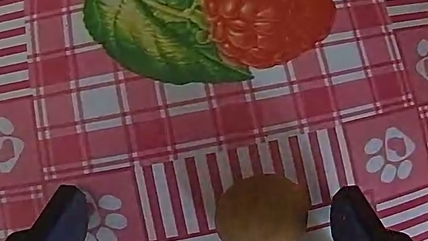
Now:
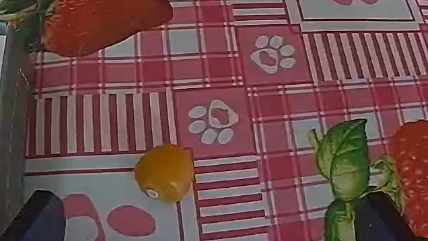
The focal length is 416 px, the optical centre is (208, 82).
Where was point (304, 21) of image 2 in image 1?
out of view
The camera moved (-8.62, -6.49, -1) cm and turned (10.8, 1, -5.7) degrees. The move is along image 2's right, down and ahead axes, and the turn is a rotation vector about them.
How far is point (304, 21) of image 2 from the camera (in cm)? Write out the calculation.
Same point in image 1: out of view, so can't triangulate
Depth ~ 18.3 cm
